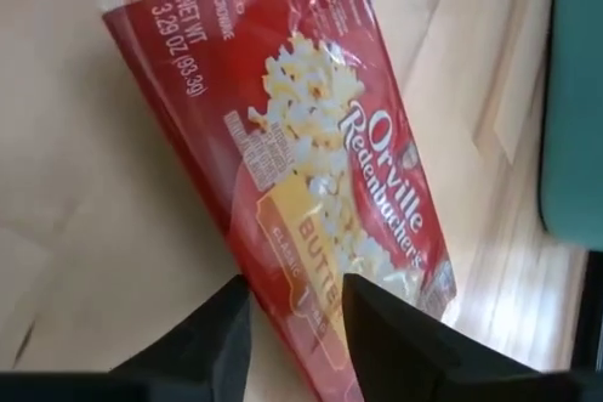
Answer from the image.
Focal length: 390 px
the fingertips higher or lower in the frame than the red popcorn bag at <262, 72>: lower
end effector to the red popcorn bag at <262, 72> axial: 0.9 cm
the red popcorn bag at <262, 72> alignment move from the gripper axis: 1.1 cm to the left and 5.6 cm up
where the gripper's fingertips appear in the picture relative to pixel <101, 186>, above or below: below
